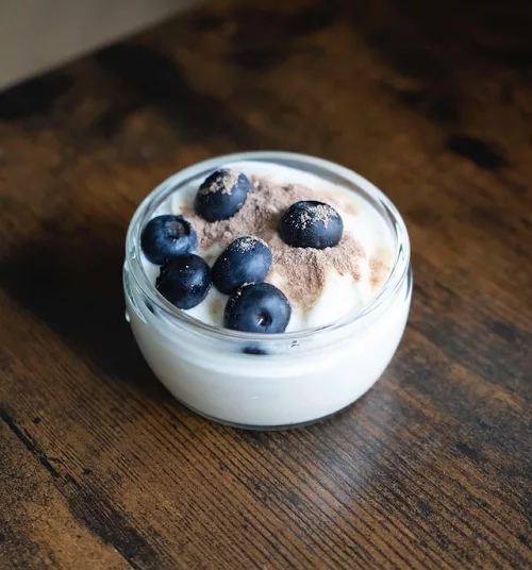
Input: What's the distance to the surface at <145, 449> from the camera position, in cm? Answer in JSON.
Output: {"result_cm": 33.9}
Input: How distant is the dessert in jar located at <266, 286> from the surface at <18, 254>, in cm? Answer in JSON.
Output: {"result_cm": 10.8}
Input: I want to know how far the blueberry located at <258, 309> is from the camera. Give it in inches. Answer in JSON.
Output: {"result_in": 12.3}
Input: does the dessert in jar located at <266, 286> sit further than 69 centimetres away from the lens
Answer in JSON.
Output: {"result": false}
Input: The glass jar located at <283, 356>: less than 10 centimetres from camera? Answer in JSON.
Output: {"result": false}
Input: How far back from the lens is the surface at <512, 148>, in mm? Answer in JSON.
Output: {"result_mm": 432}
